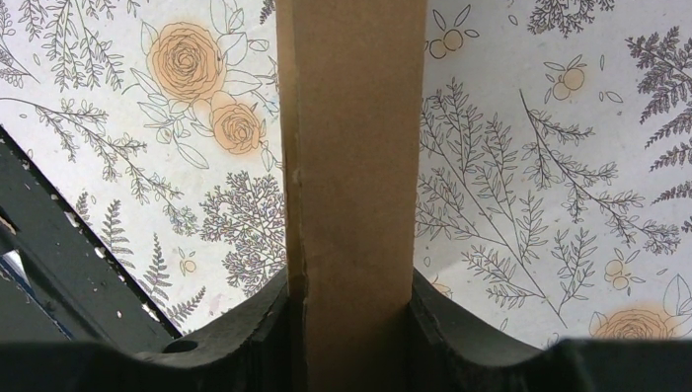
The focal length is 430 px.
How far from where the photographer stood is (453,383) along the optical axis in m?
0.058

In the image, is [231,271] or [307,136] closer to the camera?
[307,136]

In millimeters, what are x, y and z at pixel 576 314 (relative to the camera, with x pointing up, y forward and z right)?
(-68, 238, 131)

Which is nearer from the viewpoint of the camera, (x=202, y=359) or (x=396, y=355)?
(x=202, y=359)

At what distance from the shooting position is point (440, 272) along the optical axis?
0.788 feet

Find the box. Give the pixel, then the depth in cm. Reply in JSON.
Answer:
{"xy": [351, 119], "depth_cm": 8.5}

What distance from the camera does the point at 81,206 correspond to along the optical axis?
25.3cm

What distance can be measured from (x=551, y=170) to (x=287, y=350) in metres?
0.173

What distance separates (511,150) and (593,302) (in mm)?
102

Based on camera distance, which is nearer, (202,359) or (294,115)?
(202,359)

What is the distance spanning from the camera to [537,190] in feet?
0.725

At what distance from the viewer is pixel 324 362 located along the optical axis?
0.098m

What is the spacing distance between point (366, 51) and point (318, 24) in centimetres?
1.0

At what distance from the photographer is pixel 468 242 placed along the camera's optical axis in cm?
23.3

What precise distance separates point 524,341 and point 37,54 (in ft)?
1.033

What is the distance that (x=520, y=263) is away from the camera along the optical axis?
0.233 metres

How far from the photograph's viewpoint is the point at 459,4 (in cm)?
20.1

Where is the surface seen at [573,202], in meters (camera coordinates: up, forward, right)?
(-0.004, 0.221, 0.119)
